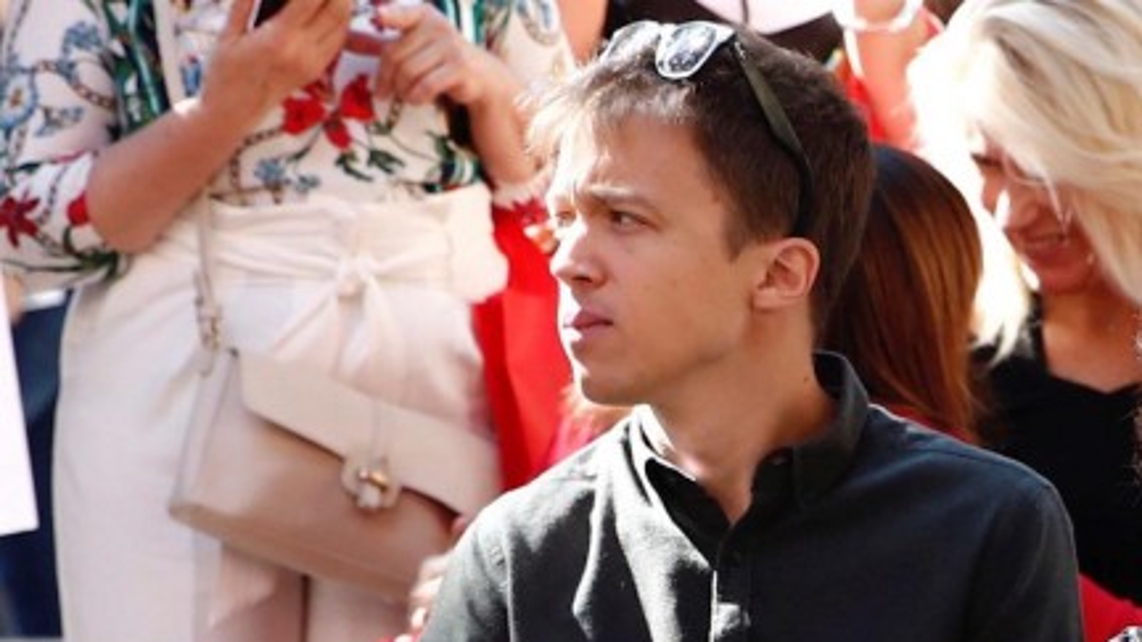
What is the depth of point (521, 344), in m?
8.633
